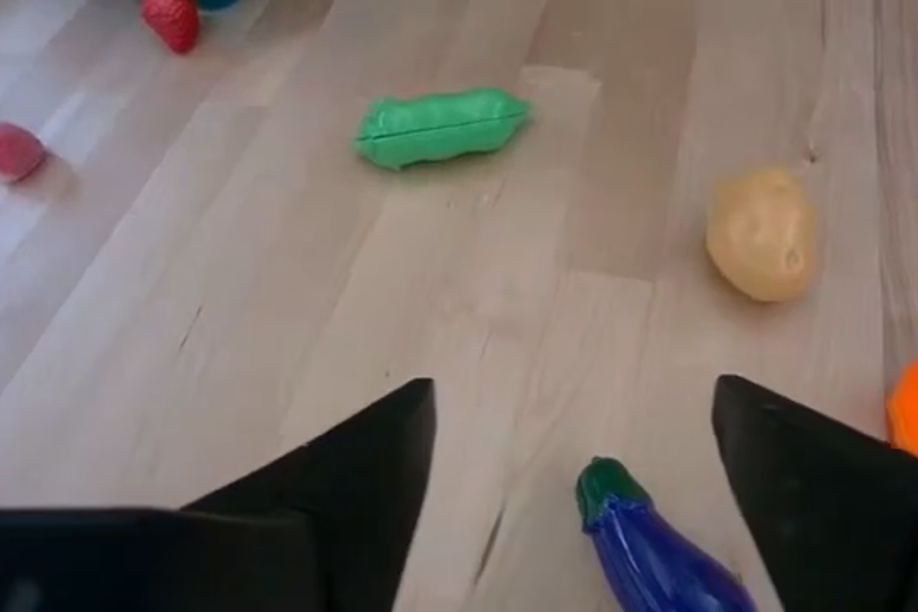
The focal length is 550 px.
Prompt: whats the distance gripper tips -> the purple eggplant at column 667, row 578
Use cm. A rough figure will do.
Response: 8

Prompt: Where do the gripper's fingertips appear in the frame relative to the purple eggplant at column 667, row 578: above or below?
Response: above

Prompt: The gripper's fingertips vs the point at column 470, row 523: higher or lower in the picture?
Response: higher

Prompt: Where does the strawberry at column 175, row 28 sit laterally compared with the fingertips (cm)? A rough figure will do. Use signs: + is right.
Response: -22

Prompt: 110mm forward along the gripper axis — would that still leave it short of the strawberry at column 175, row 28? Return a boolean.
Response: true

